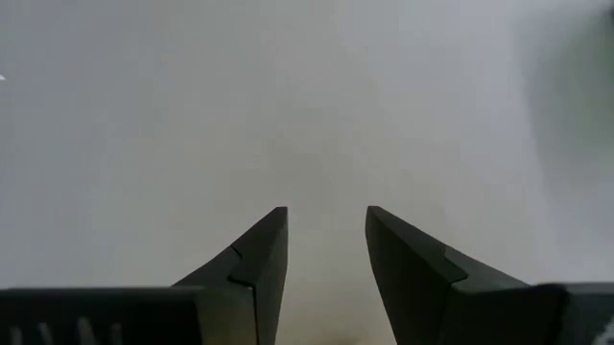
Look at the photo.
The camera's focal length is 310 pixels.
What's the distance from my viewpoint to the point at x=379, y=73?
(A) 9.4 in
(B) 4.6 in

(A)

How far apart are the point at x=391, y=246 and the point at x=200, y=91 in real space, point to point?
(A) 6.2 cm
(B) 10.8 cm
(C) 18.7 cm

(C)

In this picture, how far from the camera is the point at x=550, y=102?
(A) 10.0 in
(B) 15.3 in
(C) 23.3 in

(A)

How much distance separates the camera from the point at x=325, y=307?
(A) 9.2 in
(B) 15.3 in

(A)

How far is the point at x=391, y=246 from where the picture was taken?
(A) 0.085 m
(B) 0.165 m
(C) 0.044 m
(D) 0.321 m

(A)

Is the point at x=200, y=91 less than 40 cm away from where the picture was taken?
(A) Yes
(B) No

(A)

